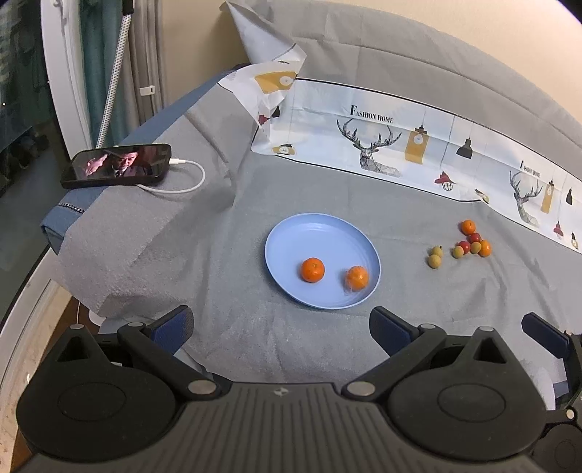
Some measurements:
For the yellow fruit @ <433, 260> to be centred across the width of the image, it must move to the left.
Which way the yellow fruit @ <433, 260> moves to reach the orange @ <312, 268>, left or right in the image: left.
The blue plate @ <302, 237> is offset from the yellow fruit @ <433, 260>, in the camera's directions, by 0.262 m to the left, 0.044 m up and 0.003 m forward.
